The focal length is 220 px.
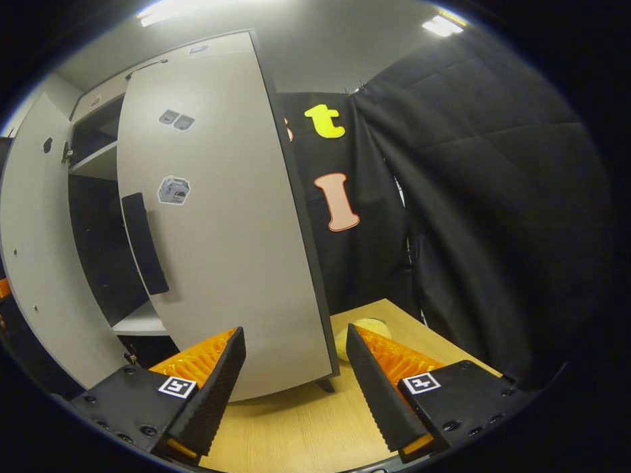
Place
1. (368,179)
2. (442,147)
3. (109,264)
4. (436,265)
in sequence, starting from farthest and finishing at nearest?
(368,179), (436,265), (442,147), (109,264)

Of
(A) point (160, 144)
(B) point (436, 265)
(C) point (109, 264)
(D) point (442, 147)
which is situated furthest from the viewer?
(B) point (436, 265)

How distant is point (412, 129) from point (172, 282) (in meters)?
1.064

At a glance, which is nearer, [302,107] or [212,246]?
[212,246]

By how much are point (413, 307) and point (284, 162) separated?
3.483ft

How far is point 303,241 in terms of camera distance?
32.2cm

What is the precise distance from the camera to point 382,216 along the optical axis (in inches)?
41.30

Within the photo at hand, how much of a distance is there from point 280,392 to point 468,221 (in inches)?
35.82

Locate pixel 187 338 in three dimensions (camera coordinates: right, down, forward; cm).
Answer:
(-20.7, 19.3, 26.8)

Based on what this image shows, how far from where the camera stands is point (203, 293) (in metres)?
0.276

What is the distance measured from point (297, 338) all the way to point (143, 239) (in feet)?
1.019

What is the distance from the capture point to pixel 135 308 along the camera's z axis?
406 mm

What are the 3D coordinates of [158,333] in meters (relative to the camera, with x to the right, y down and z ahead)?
(-0.287, 0.206, 0.279)

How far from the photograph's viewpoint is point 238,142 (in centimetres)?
27.4

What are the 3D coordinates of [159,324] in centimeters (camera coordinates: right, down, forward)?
(-30.1, 19.7, 30.3)

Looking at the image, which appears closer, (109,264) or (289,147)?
(289,147)

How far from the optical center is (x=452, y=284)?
2.651ft

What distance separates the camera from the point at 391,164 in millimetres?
999

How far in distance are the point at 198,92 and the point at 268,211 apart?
10.51 inches

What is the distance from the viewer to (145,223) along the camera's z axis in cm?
22.1

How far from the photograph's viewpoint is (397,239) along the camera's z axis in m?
1.037

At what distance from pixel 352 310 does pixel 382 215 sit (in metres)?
0.548
